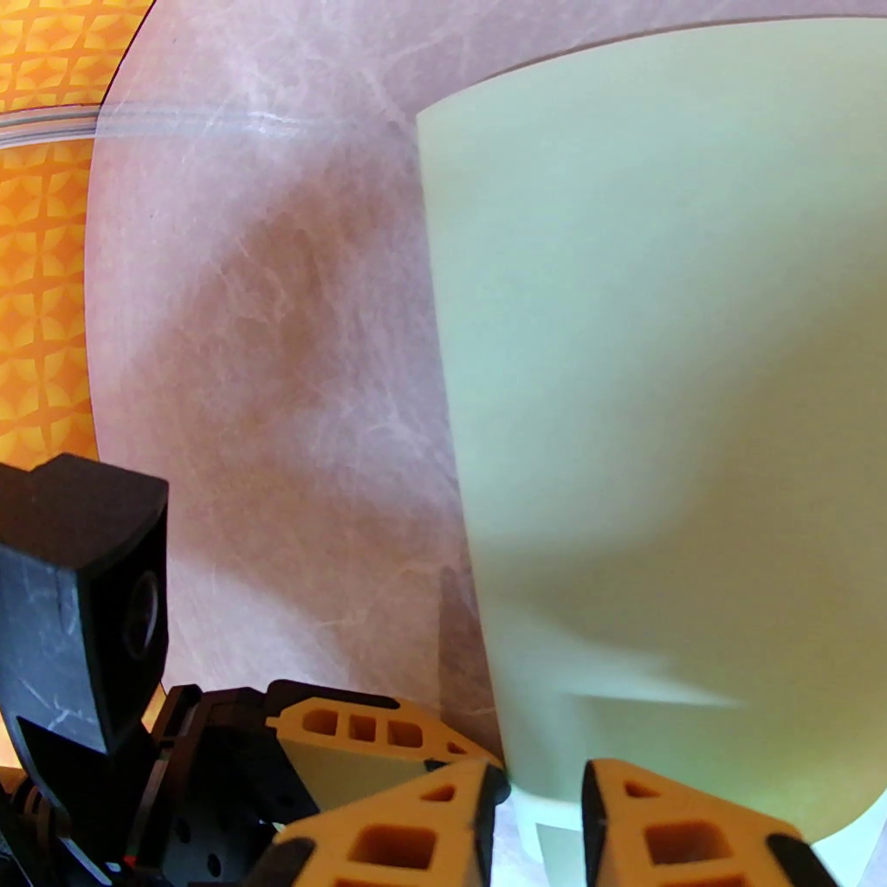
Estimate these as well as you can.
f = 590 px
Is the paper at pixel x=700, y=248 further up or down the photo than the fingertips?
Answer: Up
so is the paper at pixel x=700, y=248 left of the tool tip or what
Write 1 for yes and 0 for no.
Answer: 0
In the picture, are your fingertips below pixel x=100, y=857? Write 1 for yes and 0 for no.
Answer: 0
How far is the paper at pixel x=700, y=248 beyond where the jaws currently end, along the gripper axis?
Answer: Approx. 0.036 metres
